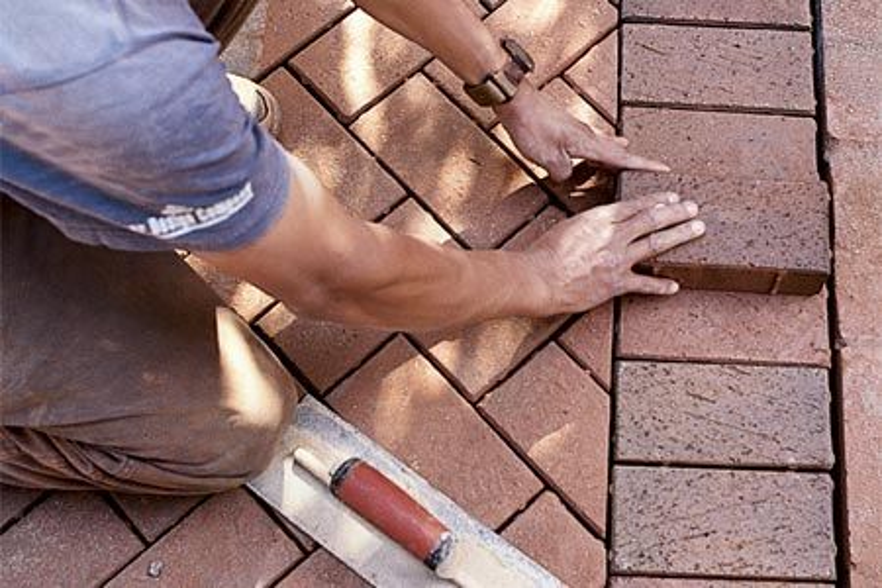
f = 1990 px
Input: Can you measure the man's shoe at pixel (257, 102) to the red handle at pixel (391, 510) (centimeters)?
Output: 46
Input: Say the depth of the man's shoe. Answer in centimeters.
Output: 201
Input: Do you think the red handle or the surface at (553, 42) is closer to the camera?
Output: red handle
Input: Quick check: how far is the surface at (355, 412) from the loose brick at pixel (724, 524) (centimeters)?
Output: 36
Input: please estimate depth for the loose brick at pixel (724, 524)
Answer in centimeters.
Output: 182
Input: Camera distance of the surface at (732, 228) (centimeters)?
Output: 191
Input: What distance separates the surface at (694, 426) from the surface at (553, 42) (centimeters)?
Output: 46
